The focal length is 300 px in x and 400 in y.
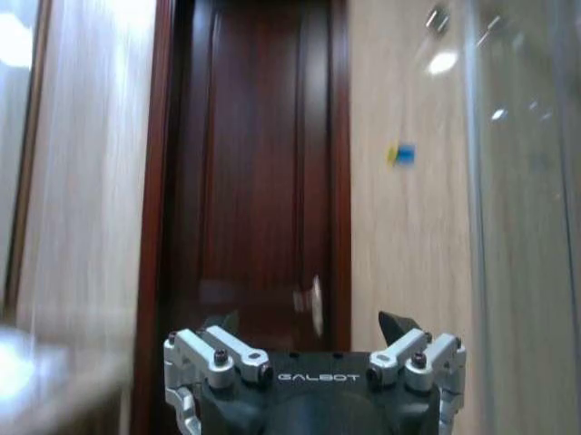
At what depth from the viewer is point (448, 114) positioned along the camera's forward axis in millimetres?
1263

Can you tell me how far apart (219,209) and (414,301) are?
84.4 centimetres

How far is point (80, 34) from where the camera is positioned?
1198 mm

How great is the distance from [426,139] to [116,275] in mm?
1307

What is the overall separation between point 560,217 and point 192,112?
135.9cm

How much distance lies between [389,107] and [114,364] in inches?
50.91

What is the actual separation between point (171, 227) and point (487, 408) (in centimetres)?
132.2

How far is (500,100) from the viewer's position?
1.207m

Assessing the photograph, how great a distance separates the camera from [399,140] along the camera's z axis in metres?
1.237

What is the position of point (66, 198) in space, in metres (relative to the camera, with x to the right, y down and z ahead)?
(-0.867, -0.064, 1.134)

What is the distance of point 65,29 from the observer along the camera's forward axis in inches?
47.15

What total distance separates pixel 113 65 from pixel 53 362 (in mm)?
852

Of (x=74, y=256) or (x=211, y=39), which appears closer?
(x=74, y=256)

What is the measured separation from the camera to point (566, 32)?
2.923 ft

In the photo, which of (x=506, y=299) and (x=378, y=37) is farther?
(x=378, y=37)

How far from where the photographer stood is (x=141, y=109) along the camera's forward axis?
1.182m

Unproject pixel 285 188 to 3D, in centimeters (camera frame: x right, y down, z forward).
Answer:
(-2.8, -10.4, 127.2)

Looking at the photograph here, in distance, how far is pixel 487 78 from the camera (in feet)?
4.108

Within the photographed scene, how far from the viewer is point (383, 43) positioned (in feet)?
4.198

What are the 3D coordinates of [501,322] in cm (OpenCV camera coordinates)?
(76.1, 27.5, 105.5)
